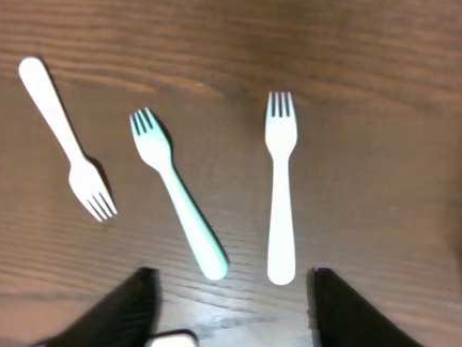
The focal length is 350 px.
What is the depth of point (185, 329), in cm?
29.5
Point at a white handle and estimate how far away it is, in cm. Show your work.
Position in the image: (33, 73)
Opposite edges: (25, 57), (76, 159)
Apparent span = sqrt((76 - 25)**2 + (159 - 57)**2) = 114 px
Actual span ~ 10.3 cm
Depth = focal length * actual span / apparent span = 350 * 10.3 / 114 = 31.6 cm
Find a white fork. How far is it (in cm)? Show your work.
Position in the image: (281, 119)
Opposite edges: (281, 92), (281, 284)
Apparent span = 284 - 92 = 192 px
Actual span ~ 16.0 cm
Depth = focal length * actual span / apparent span = 350 * 16.0 / 192 = 29.2 cm
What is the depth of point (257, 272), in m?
0.294
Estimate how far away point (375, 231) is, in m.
0.290
